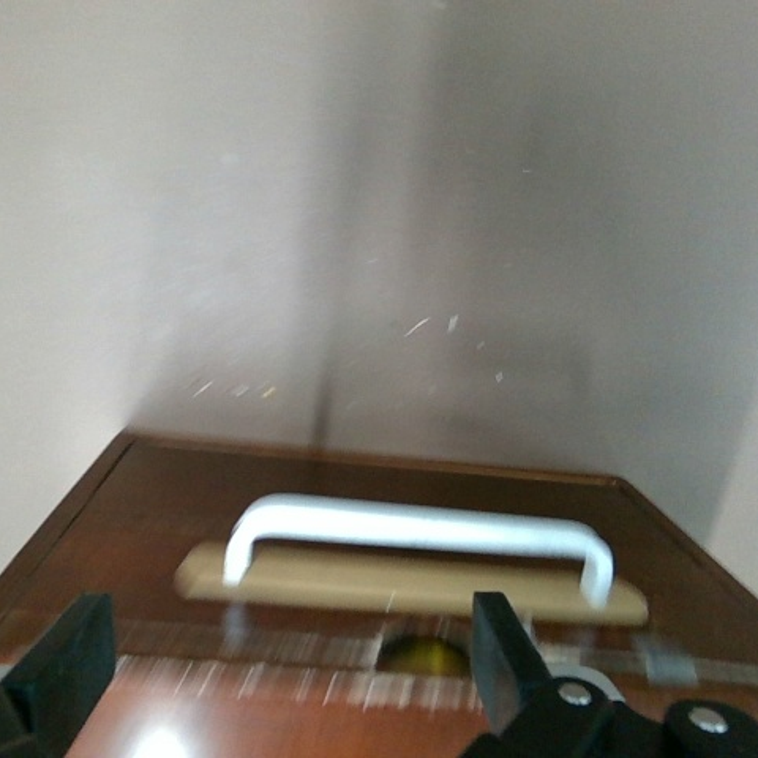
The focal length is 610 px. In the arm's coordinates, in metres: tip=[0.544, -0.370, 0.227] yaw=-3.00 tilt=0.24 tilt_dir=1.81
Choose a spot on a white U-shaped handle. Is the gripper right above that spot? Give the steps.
White U-shaped handle: pixel (417, 536)
Spot straight below the gripper: (305, 365)
Gap right in the picture ≈ 0.047 m
Gap up in the picture ≈ -0.029 m
Picture right, in the arm's axes = (cos(yaw), sin(yaw)) = (cos(-3.00), sin(-3.00)) = (-0.990, -0.141)
Picture up, in the arm's axes = (-sin(yaw), cos(yaw)) = (0.141, -0.990)
Move = gap right × picture right + gap up × picture up = 0.047 × (-0.990, -0.141) + (-0.029) × (0.141, -0.990) = (-0.051, 0.022) m
Goal = tip + move = (0.544, -0.370) + (-0.051, 0.022) = (0.493, -0.348) m
Distance to move = √((-0.051)² + 0.022²) = 0.056 m
Lined up (within 0.02 m)? 0.056 ≥ 0.02, so no
